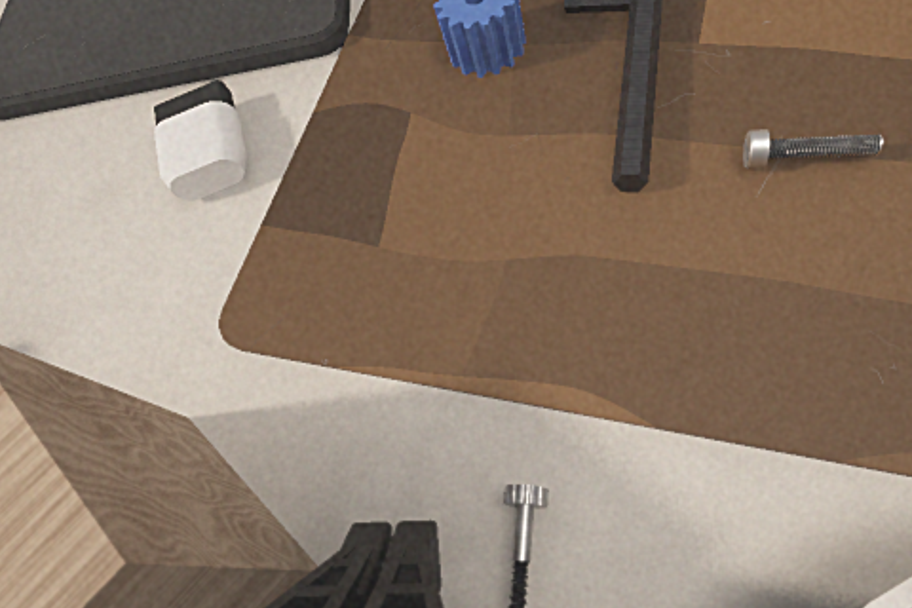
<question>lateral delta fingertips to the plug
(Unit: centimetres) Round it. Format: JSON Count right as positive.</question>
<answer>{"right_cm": -7}</answer>
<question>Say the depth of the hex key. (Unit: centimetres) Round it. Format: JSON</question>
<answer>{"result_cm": 16}</answer>
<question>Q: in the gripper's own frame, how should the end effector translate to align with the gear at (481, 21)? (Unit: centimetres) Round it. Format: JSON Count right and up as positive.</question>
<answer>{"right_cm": 2, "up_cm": 12}</answer>
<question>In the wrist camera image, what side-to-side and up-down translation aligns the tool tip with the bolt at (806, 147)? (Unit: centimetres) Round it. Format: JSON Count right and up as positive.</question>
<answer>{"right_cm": 10, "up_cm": 8}</answer>
